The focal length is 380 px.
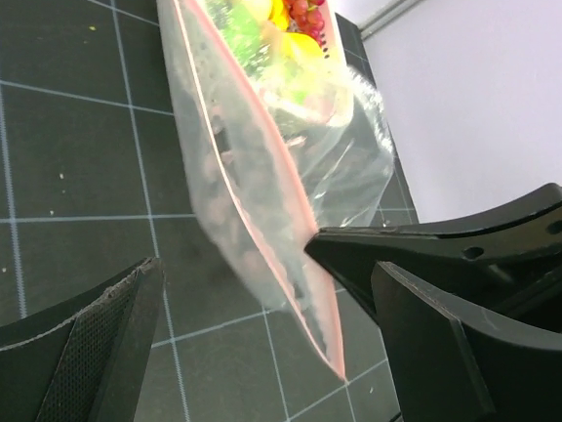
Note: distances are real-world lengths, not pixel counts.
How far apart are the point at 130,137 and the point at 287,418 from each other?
0.310 m

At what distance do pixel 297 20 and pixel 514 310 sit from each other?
45.8 cm

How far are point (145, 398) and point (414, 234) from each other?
23.3cm

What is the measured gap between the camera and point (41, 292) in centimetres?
25.8

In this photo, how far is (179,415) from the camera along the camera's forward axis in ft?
0.979

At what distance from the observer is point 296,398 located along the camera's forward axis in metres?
0.390

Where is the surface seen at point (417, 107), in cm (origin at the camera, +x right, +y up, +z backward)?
(28.2, 21.3, -80.1)

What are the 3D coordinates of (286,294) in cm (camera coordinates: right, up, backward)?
(0.3, -4.7, -21.7)

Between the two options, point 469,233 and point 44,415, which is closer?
point 44,415

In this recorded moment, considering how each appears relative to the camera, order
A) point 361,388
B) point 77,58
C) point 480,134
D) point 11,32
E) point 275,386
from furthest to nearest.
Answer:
point 480,134
point 361,388
point 275,386
point 77,58
point 11,32

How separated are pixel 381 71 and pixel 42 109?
2.383 ft

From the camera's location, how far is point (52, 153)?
0.961ft

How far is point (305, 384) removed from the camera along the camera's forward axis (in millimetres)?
405

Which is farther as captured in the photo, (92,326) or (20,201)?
(20,201)

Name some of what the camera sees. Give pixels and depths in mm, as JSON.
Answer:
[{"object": "bag", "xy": [256, 172], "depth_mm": 196}]

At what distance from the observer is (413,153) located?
0.804m

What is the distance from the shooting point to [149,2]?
16.43 inches

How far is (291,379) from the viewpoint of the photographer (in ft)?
1.290
